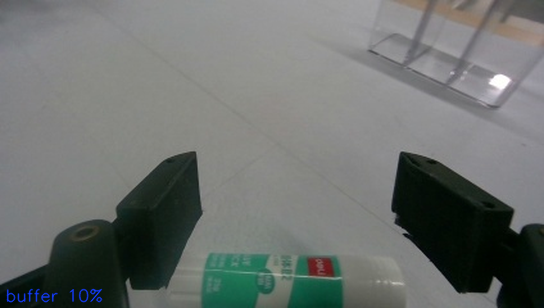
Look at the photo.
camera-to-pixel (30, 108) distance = 21.8 centimetres
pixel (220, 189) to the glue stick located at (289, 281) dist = 7.7 centimetres
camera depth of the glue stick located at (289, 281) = 11.1 centimetres
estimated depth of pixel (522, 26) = 18.9 centimetres
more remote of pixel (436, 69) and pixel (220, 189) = Pixel (436, 69)
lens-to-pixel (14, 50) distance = 27.3 centimetres
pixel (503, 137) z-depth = 20.6 centimetres
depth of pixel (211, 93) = 23.3 centimetres
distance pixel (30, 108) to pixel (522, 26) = 36.7 centimetres
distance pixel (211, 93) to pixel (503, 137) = 22.9 centimetres
